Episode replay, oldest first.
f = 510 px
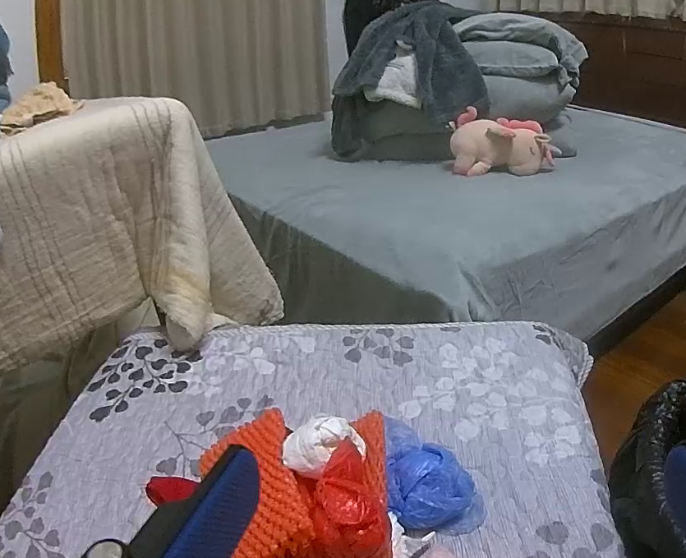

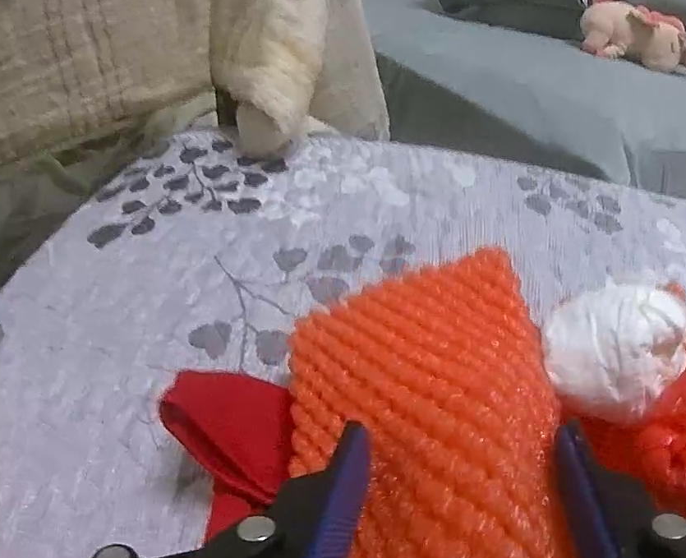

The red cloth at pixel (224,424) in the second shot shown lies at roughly 16 centimeters from the camera.
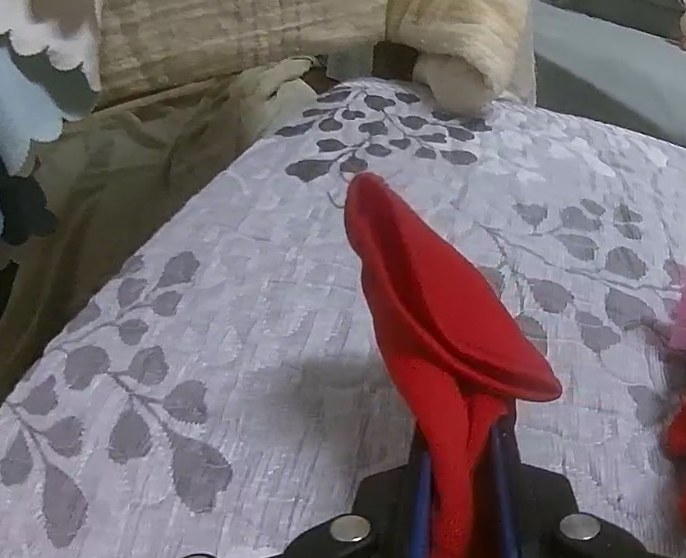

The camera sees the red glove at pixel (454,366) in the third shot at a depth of 12 centimeters.
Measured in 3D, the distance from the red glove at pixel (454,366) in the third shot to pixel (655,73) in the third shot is 81 centimeters.
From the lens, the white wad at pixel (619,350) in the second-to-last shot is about 13 centimeters away.
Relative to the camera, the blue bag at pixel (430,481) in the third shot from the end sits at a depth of 36 centimeters.
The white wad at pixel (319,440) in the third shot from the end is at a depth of 34 centimeters.
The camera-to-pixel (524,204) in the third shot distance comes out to 29 centimeters.
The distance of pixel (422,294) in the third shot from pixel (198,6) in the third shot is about 35 centimeters.
